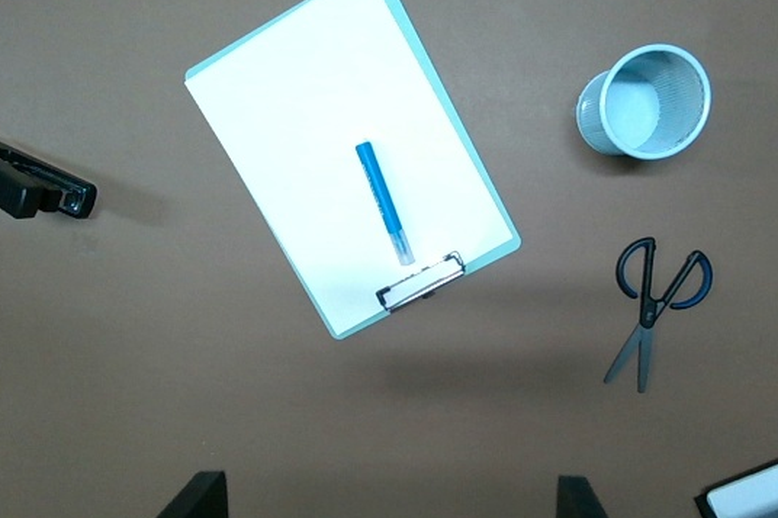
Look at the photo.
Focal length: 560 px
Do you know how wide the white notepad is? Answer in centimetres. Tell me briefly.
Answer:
The breadth of the white notepad is about 22.0 cm.
